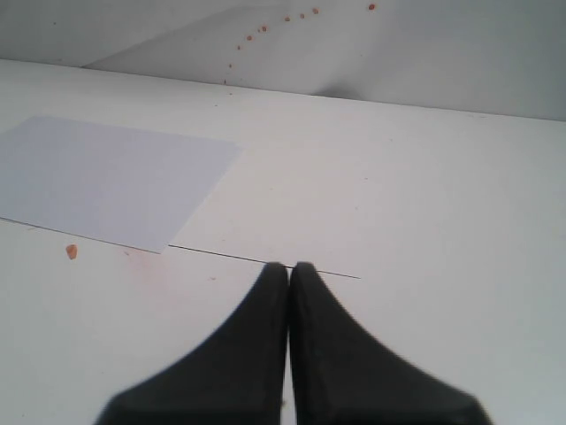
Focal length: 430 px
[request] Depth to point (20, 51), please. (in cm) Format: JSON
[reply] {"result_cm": 76.8}
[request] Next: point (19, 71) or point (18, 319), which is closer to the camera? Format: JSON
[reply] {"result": "point (18, 319)"}
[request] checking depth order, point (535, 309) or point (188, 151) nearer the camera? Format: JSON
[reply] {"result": "point (535, 309)"}
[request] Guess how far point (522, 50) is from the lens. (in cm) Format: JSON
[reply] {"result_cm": 59.2}
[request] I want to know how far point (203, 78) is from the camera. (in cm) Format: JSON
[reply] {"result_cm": 71.9}
